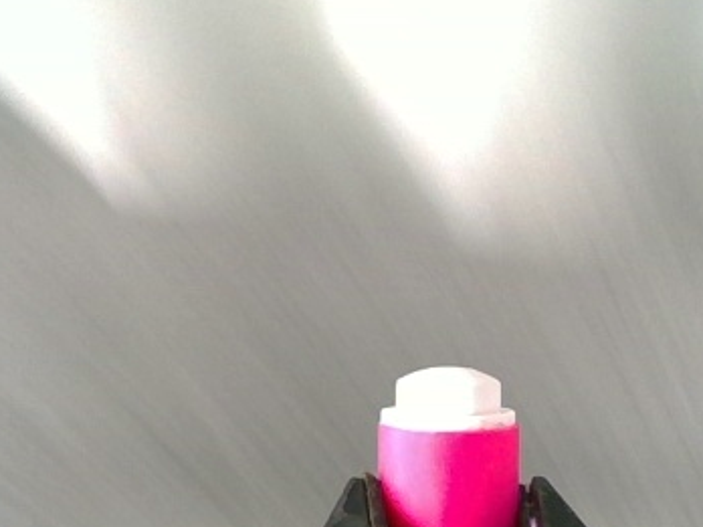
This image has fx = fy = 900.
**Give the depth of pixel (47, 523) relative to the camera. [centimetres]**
About 33.8 cm

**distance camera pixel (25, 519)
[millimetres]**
About 338 mm

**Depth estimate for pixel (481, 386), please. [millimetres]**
About 95 mm

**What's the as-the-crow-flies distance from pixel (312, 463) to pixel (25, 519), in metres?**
About 0.111 m

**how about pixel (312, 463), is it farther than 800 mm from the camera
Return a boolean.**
False

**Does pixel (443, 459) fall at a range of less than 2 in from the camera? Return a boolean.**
False

